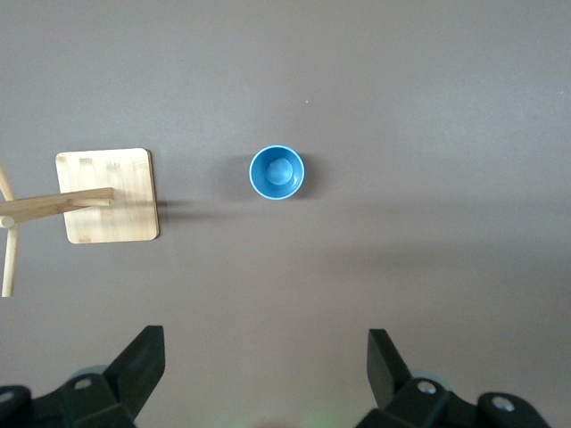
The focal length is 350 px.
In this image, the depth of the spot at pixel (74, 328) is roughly 65 centimetres.
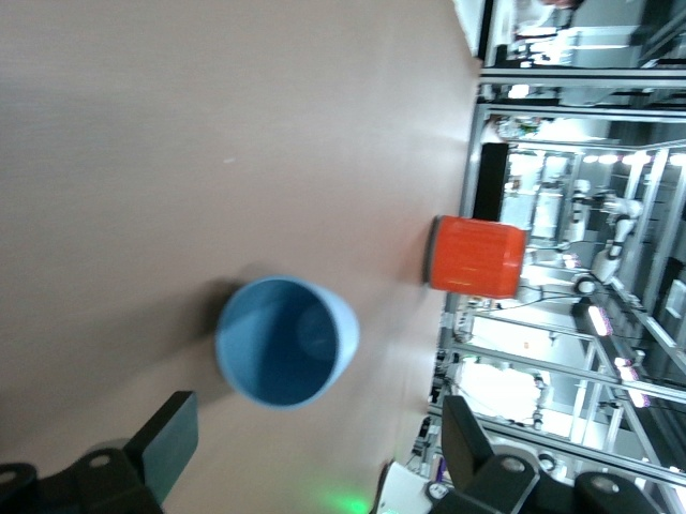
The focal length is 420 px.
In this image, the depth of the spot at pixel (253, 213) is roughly 27 centimetres.
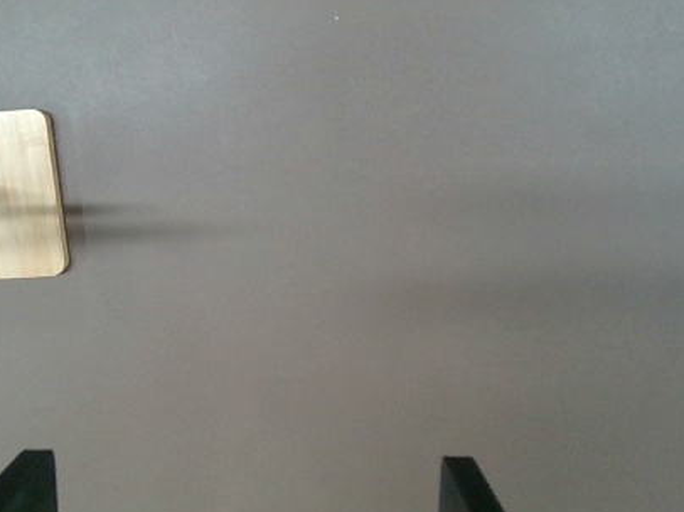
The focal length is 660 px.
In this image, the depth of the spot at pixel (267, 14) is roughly 59 centimetres.
